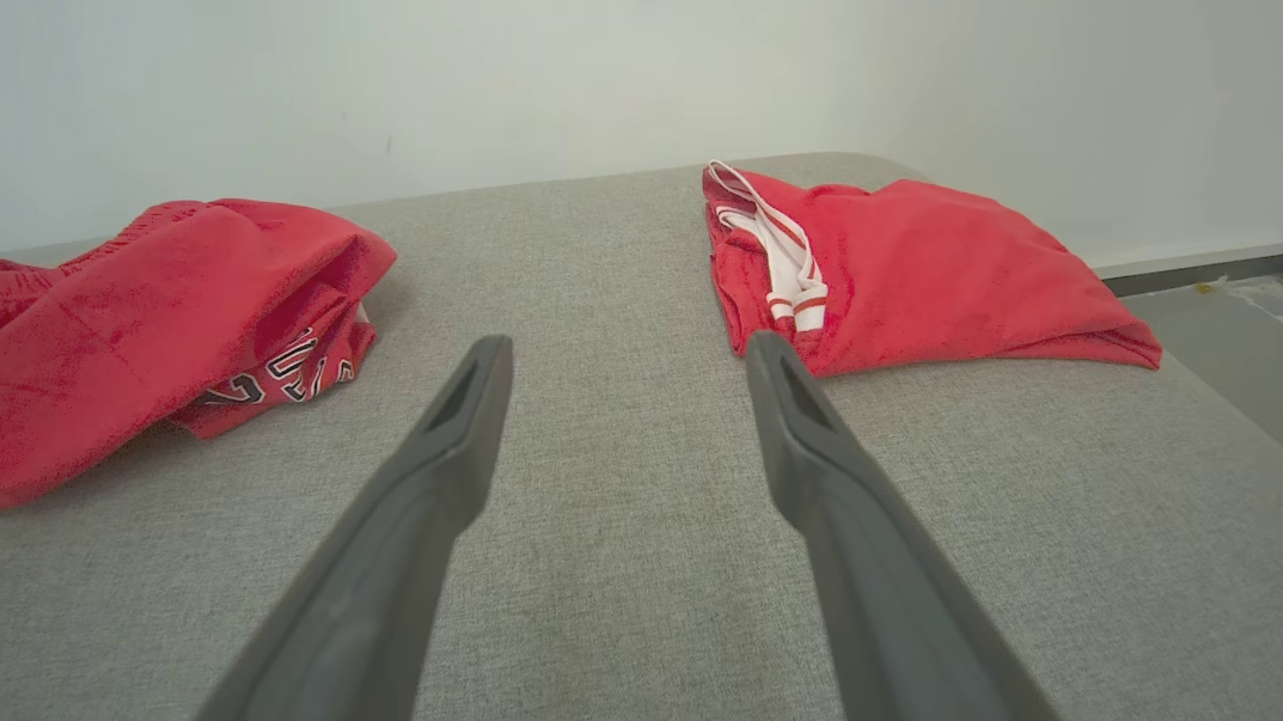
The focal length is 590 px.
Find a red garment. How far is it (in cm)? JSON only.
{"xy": [903, 274], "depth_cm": 28.1}
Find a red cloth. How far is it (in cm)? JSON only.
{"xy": [42, 360], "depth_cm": 22.0}
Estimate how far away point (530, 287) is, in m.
0.326
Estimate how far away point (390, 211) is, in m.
0.439
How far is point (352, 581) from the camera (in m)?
0.064
